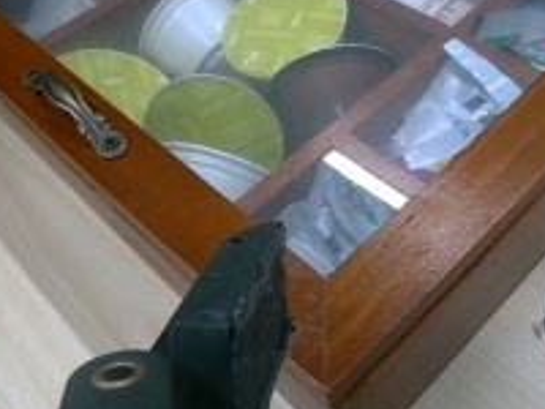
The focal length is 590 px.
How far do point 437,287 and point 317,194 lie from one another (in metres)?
0.051

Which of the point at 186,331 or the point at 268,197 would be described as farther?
the point at 268,197

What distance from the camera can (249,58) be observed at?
233 mm

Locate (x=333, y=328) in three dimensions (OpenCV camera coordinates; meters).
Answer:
(0.015, 0.030, 0.142)

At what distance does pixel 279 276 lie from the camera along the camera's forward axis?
0.092 meters

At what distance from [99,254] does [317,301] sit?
130mm

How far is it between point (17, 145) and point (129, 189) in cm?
14.3

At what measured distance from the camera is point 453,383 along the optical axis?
0.187 meters

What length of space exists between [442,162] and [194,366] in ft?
0.398

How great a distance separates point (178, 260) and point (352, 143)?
2.61 inches

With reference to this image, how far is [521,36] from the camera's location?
0.666 feet

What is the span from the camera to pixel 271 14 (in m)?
0.246

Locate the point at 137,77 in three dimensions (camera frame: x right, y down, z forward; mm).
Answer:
(-49, -47, 233)

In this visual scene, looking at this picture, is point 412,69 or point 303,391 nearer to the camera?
point 303,391

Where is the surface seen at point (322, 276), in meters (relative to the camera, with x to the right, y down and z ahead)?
(0.013, 0.019, 0.151)

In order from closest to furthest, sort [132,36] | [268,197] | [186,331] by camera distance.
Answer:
[186,331] → [268,197] → [132,36]

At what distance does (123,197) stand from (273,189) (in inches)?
1.70

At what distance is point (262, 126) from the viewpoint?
20.3 cm

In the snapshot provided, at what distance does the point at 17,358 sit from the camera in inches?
9.02

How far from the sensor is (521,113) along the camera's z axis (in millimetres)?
170

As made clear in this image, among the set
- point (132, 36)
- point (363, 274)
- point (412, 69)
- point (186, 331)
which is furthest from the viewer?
point (132, 36)

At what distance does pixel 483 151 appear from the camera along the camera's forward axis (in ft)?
0.537

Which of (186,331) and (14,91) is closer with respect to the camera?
(186,331)
